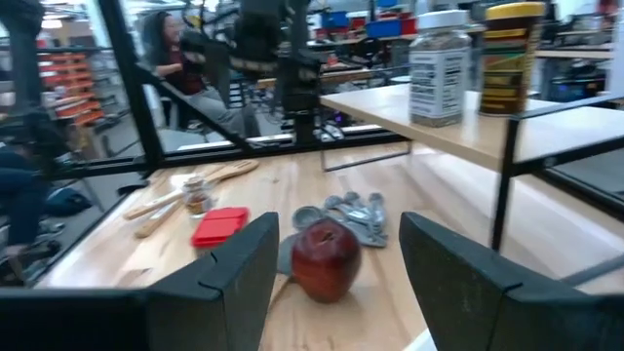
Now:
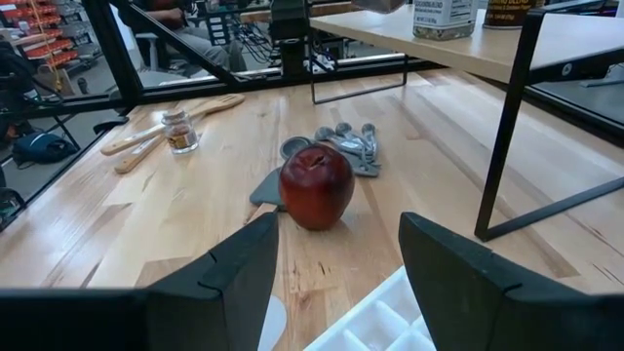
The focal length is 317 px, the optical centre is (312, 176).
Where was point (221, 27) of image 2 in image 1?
[239, 92]
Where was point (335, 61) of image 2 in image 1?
[343, 131]
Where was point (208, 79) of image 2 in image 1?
[224, 145]
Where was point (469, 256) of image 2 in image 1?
on the gripper
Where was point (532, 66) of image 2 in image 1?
[516, 161]
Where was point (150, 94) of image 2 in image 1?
[171, 158]
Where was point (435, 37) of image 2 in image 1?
[430, 124]
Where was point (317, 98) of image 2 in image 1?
[327, 166]
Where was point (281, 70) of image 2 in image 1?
[293, 138]
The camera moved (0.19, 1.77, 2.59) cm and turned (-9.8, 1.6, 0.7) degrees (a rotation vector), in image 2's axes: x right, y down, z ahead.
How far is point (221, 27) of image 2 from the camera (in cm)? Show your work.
Same point in image 1: (239, 92)
Lens distortion: small
With the camera's turn undone = (239, 92) rotated by (9.8, -1.6, -0.7) degrees = (223, 31)
Disparity in y = 31 - 27 = 4 px, too small to triangulate
Depth by eye: about 247.3 cm
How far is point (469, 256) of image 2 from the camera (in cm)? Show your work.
Same point in image 1: it moves with the camera, so can't triangulate
Depth by eye: about 7.1 cm
